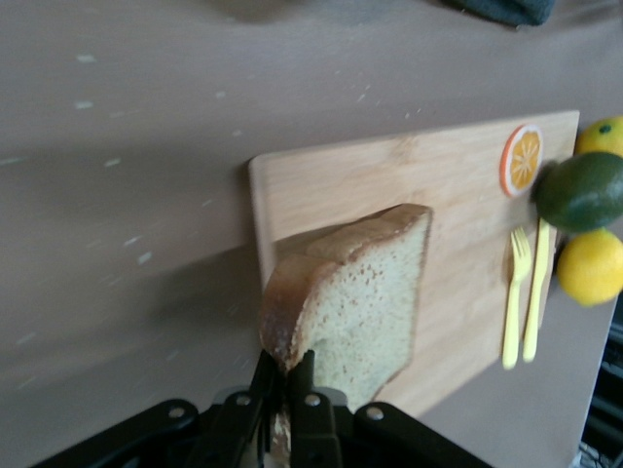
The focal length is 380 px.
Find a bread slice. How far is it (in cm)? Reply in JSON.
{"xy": [341, 299], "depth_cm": 20.9}
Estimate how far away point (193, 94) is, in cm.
16.9
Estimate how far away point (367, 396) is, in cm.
25.0
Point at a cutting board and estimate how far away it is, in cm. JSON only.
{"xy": [310, 190], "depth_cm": 20.0}
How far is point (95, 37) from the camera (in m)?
0.144
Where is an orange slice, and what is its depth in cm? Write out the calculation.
Pixel: (522, 156)
Edge pixels: (509, 196), (533, 124)
Span in the image = sqrt((533 - 509)**2 + (196 - 124)**2) = 76 px
Physical span ~ 5.9 cm
Distance = focal length * physical span / span in the image = 380 * 5.9 / 76 = 29.5 cm
